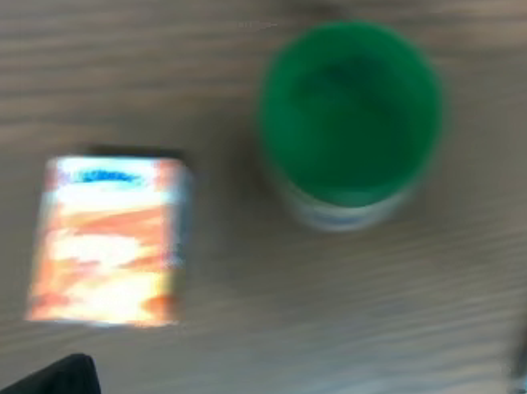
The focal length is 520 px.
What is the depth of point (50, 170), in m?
0.26
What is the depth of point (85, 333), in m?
0.24
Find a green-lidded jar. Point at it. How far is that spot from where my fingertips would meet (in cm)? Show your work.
Where the fingertips would meet: pixel (338, 384), depth: about 9.5 cm
Green-lidded jar: pixel (351, 96), depth: about 18.6 cm
Ahead = object depth - fingertip depth = 18.6 - 9.5 = 9.1 cm
Right of the fingertips: about 0.4 cm
Down from the fingertips: about -7.0 cm
Straight-line distance = sqrt(ahead^2 + right^2 + down^2) = sqrt(9.1^2 + 0.4^2 + (-7.0)^2) = 11.5 cm
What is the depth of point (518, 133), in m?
0.28
